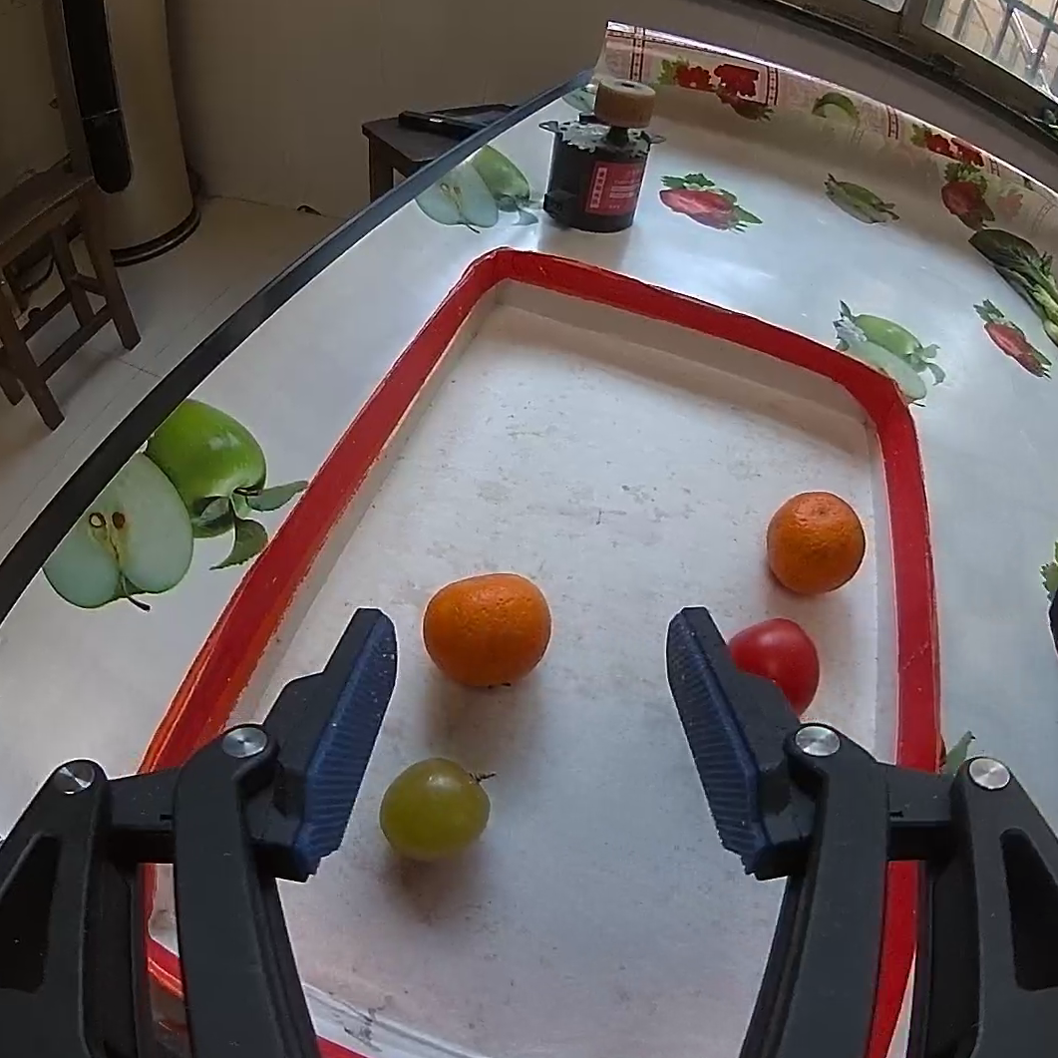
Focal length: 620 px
In a frame centered on the small orange at pixel [486, 629] with image x pointing right, is the x coordinate of the red tomato at pixel [779, 652] negative or positive?
=> Positive
A person stands across from the camera looking straight at it. To that person, is the red tomato at pixel [779, 652] on the left or right side of the green grape at pixel [436, 805]?
=> Left
